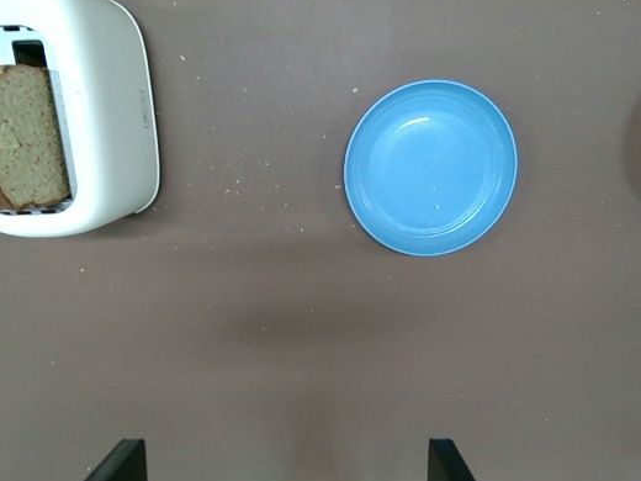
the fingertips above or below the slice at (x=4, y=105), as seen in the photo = below
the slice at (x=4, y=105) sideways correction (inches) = left: 8.8
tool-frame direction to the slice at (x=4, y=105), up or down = up
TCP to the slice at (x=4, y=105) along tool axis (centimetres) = 20.2
